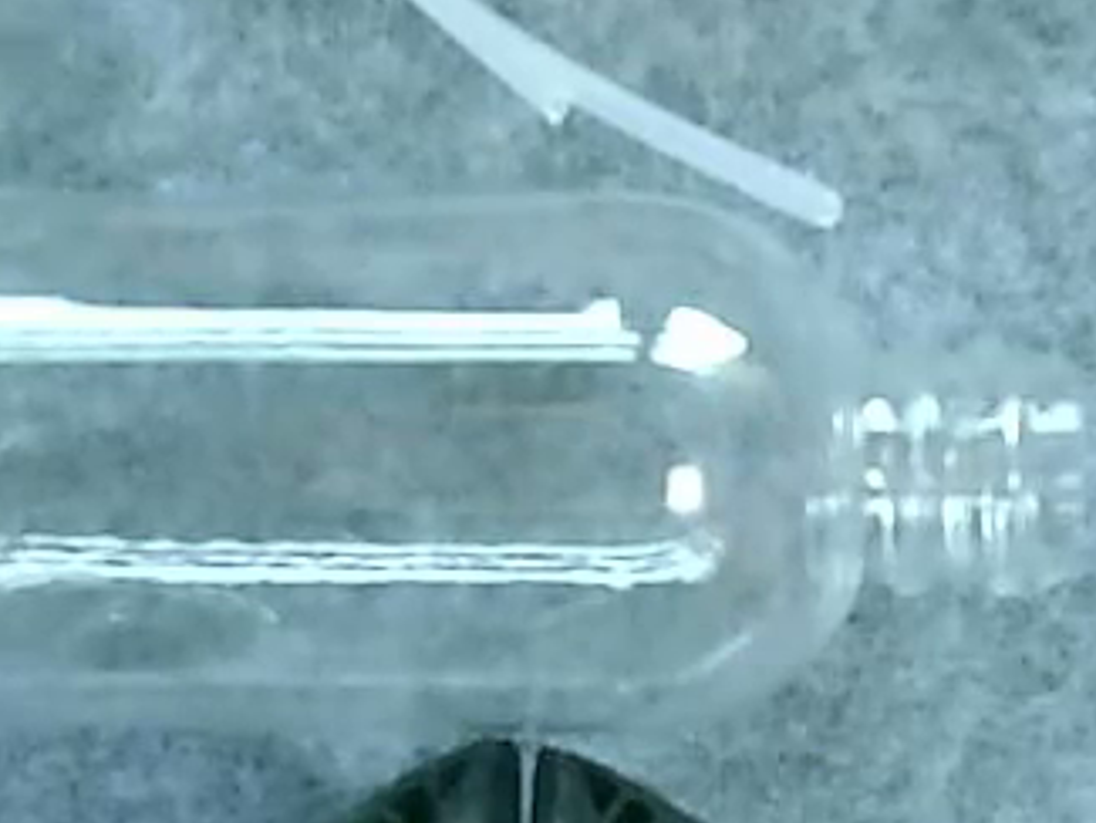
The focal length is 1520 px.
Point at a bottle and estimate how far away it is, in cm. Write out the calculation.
Position in the image: (527, 467)
Edges: (295, 722), (297, 210)
Span in pixels = √((297 - 295)² + (722 - 210)²) = 512 px
Physical span ≈ 4.7 cm
Depth = focal length × physical span / span in pixels = 1520 × 4.7 / 512 = 14.0 cm
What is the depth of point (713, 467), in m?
0.14
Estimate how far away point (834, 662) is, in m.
0.14
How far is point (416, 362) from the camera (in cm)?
13.7
